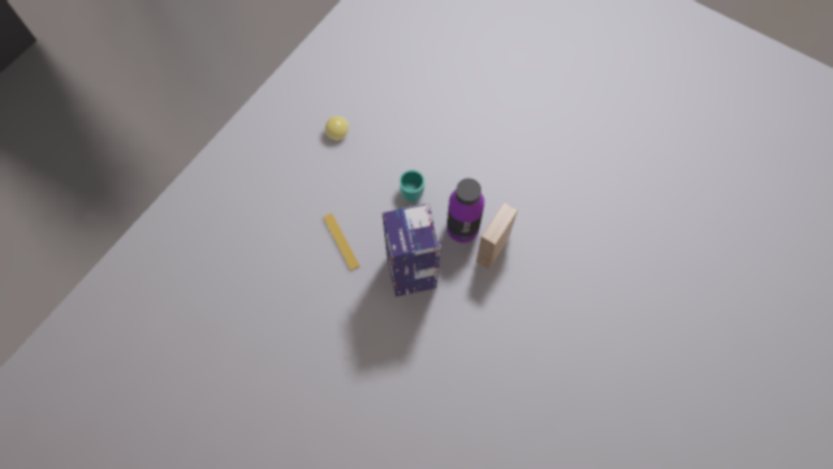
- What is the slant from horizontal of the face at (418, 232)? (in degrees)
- About 0°.
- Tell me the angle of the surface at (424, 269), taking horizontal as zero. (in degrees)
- About 90°.
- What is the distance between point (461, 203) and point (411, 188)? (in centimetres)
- About 12.3 centimeters.
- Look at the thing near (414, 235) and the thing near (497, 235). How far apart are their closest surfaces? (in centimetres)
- About 5.6 centimeters.
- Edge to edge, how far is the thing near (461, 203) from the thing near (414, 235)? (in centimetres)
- About 3.4 centimeters.
